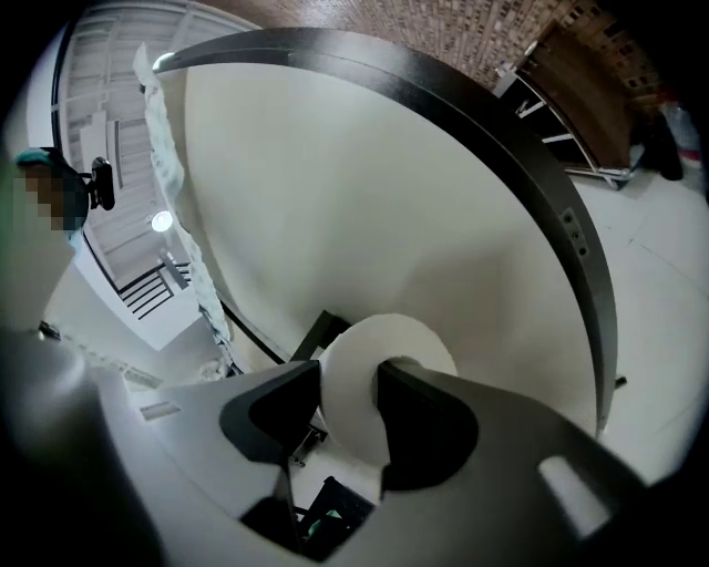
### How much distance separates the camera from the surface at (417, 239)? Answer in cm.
11.0 cm

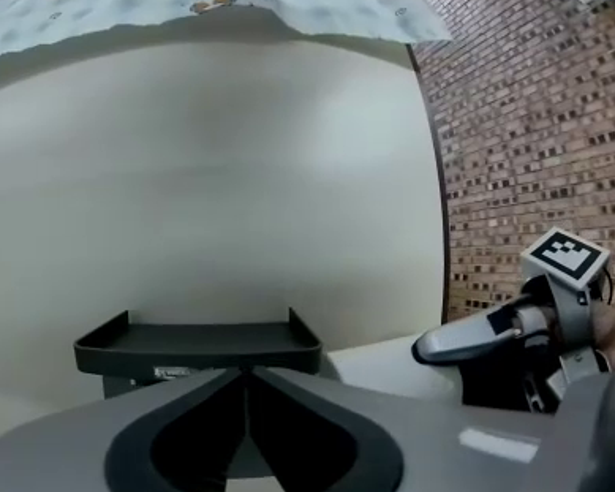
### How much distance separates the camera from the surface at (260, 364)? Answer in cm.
14.2 cm

